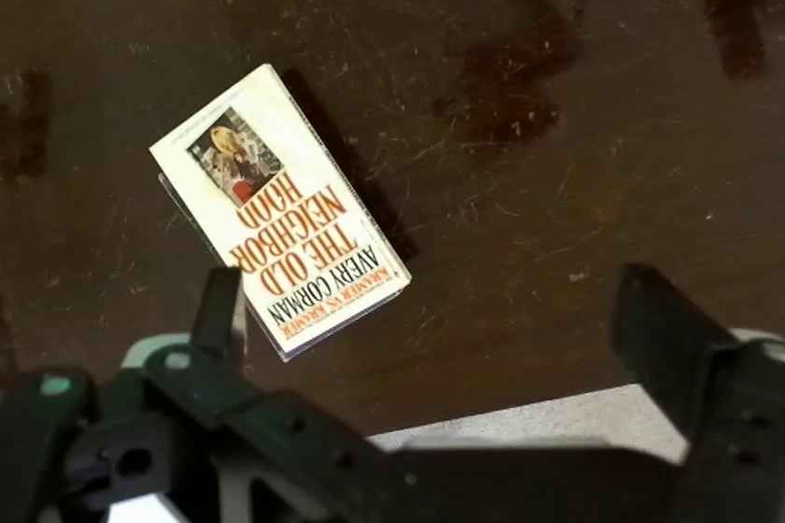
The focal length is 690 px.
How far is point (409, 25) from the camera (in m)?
0.475
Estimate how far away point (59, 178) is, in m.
0.582
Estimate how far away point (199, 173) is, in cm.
49.4
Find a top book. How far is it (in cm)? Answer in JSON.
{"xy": [275, 211], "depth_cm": 48.2}
